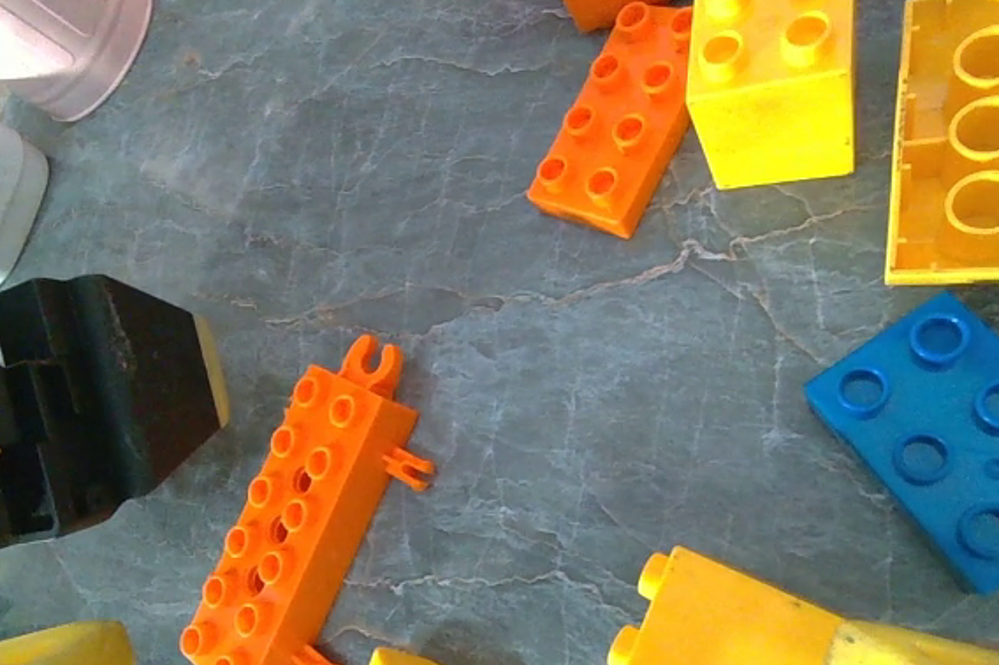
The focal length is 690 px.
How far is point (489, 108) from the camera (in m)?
0.225
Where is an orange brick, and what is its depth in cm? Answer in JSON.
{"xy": [600, 173], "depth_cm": 18.2}
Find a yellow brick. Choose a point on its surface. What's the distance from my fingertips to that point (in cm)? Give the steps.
Where the fingertips would meet: pixel (479, 655), depth: about 9.3 cm
Yellow brick: pixel (772, 43), depth: about 14.0 cm
Ahead = object depth - fingertip depth = 14.0 - 9.3 = 4.7 cm
Right of the fingertips: about 6.0 cm
Down from the fingertips: about -10.8 cm
Total distance = sqrt(ahead^2 + right^2 + down^2) = sqrt(4.7^2 + 6.0^2 + (-10.8)^2) = 13.2 cm
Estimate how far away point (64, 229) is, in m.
0.342
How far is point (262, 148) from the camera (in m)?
0.279
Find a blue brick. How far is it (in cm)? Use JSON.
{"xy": [929, 401], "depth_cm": 12.8}
